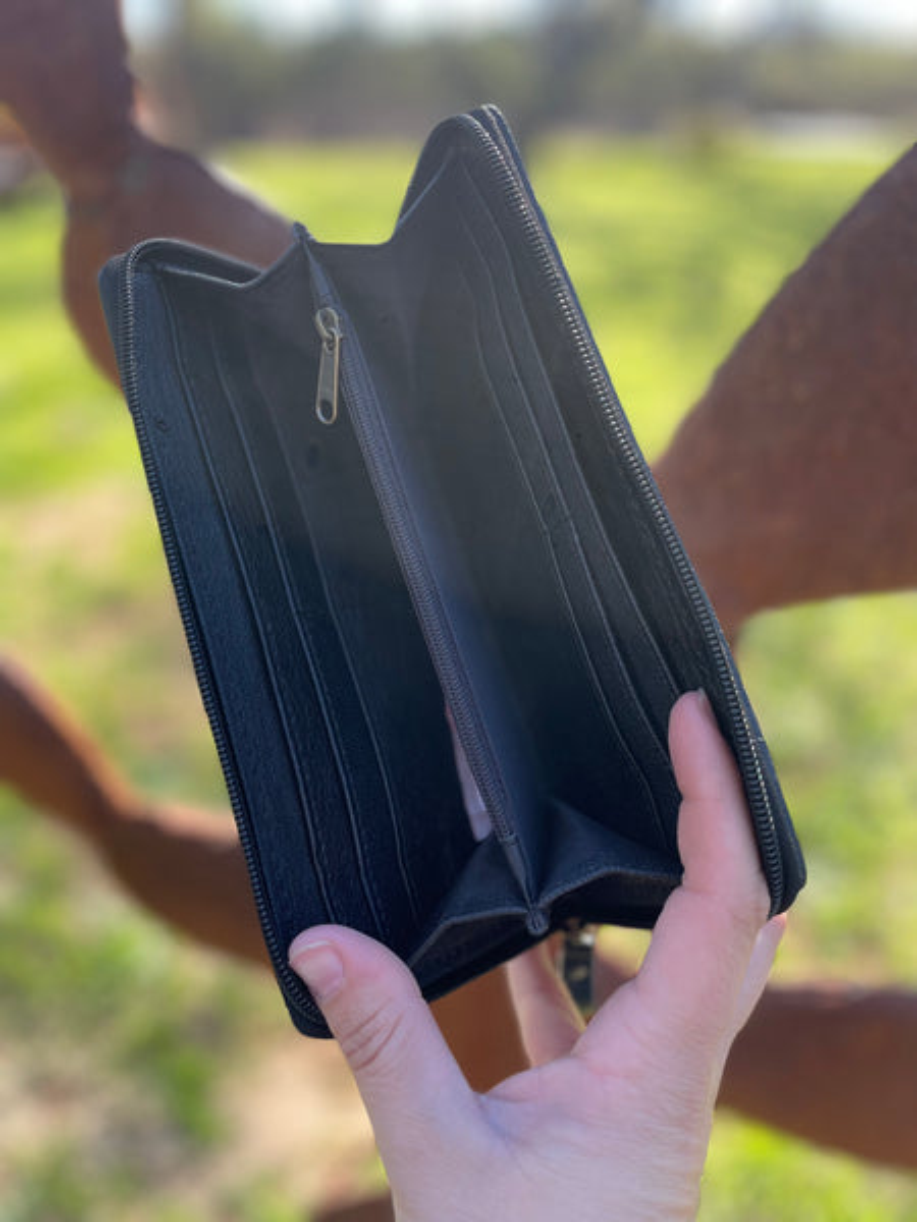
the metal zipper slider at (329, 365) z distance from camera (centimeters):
37.1
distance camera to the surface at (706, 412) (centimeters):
47.5
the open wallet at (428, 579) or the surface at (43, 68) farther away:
surface at (43, 68)
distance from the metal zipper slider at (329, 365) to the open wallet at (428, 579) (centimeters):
5.4
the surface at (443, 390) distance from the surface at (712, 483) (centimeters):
9.8
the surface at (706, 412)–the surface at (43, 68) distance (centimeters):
22.0
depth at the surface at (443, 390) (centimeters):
42.1
